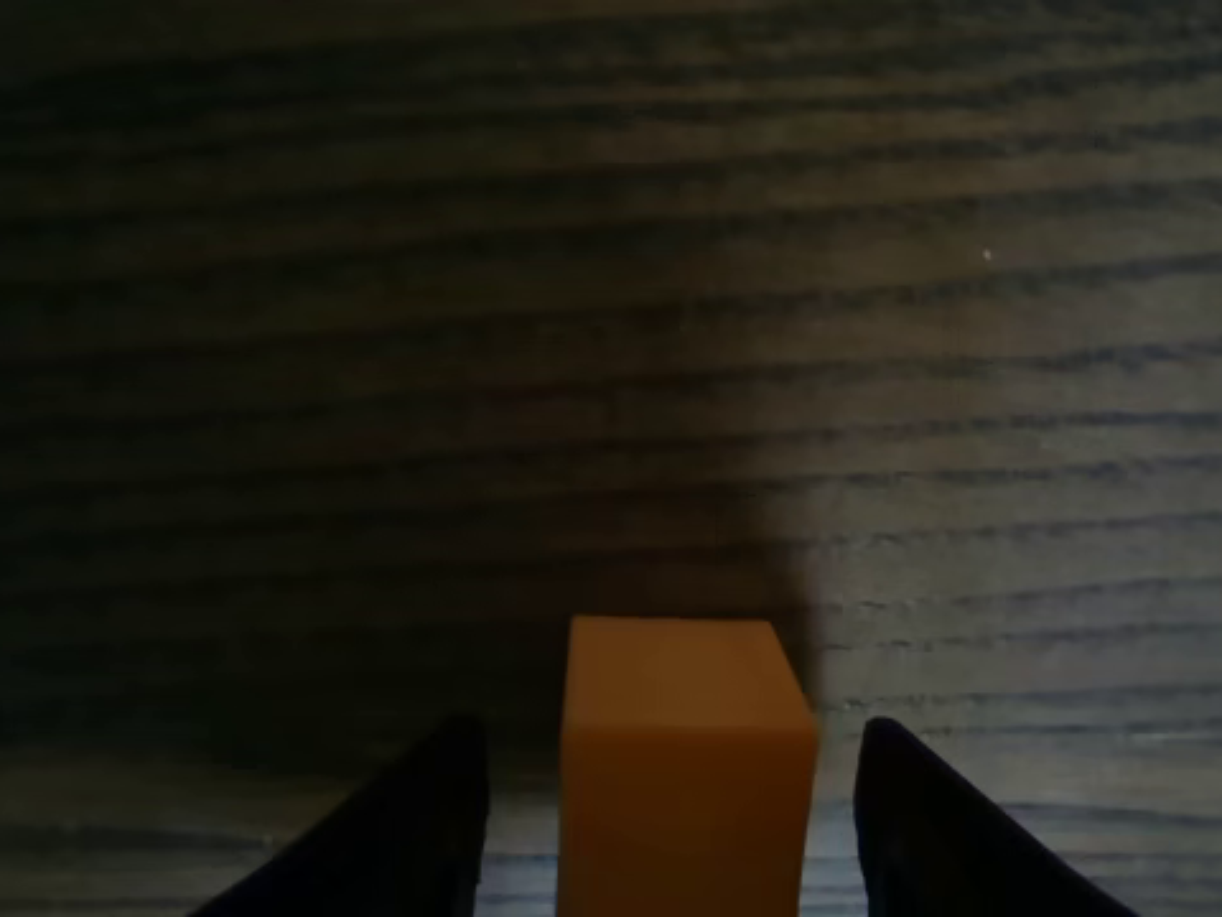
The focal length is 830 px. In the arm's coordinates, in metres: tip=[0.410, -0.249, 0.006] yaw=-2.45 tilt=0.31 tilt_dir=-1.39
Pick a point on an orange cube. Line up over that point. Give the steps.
Orange cube: pixel (686, 727)
Going straight down, the gripper lands at: (663, 766)
Gap right in the picture: about 0.001 m
Gap up in the picture: about 0.014 m
Picture right, in the arm's axes = (cos(yaw), sin(yaw)) = (cos(-2.45), sin(-2.45)) = (-0.770, -0.638)
Picture up, in the arm's axes = (-sin(yaw), cos(yaw)) = (0.638, -0.770)
Move = gap right * picture right + gap up * picture up = 0.001 * (-0.770, -0.638) + 0.014 * (0.638, -0.770) = (0.008, -0.011) m
New position = tip + move = (0.410, -0.249) + (0.008, -0.011) = (0.418, -0.260) m
Distance to move = sqrt(0.008^2 + (-0.011)^2) = 0.014 m
Lined up before the move (within 0.02 m)? 0.014 < 0.02, so yes
